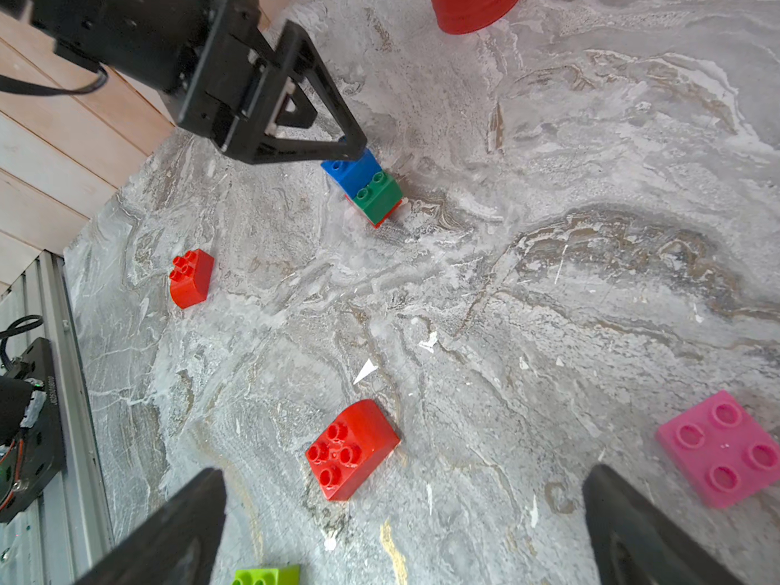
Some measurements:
Shift needed to aim at the blue brick seen at 352,175, excluding any forward motion, in cm?
Move 4.3 cm left and 2.6 cm up.

Is the pink brick seen at 729,457 rightward of where the gripper currently is?
Yes.

Measured only along the gripper's pointing direction, how far away from the fingertips is the pink brick seen at 729,457, in cm?
Approx. 4.3 cm.

How far away from the viewer does the blue brick seen at 352,175 sit, in cm?
The blue brick seen at 352,175 sits about 27.5 cm away.

